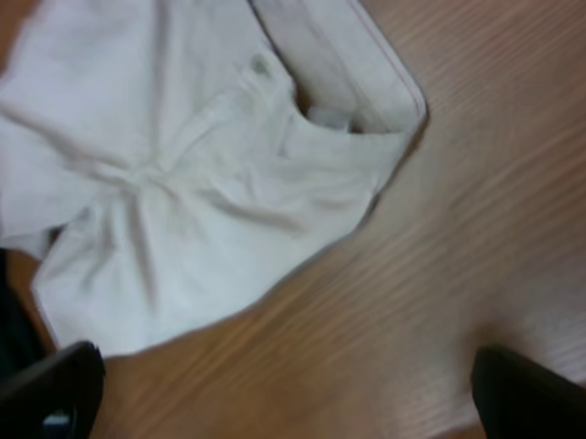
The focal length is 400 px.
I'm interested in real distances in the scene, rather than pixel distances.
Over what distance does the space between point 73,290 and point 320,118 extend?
33.6 centimetres

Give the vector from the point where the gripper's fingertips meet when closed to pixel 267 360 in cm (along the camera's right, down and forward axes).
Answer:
(-2.6, 11.9, 33.7)

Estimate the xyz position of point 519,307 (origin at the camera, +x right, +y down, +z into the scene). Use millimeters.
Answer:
(189, 74, 332)

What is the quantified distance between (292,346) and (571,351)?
0.248m

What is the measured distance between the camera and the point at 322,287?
396 mm

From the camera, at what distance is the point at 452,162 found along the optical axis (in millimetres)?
336

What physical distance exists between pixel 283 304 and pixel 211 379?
14.1 cm

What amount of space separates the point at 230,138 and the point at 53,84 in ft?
0.787

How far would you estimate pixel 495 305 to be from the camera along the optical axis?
0.339m

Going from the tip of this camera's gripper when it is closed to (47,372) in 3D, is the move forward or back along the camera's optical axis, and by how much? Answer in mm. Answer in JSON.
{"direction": "back", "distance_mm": 21}

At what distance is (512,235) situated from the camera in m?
0.327

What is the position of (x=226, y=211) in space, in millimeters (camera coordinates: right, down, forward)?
(-67, -8, 396)

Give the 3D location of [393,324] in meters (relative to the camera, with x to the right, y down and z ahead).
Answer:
(0.095, 0.099, 0.374)

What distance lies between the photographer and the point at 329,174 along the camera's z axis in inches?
13.30

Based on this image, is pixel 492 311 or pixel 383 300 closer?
pixel 492 311

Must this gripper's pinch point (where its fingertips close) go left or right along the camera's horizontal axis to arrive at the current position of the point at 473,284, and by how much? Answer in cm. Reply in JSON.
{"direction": "right", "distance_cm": 15.7}

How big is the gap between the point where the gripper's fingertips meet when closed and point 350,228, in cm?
27.0

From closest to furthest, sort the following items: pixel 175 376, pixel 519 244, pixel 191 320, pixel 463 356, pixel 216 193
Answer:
pixel 519 244 < pixel 463 356 < pixel 216 193 < pixel 191 320 < pixel 175 376

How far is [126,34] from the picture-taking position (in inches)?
15.95

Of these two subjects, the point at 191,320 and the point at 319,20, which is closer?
the point at 319,20

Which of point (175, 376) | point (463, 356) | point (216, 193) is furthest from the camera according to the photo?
point (175, 376)

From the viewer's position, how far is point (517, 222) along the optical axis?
1.064ft

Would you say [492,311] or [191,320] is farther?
[191,320]

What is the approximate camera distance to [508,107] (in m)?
0.316

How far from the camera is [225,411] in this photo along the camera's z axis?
46.3 centimetres

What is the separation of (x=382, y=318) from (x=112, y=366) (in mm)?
371

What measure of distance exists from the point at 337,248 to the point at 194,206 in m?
0.152
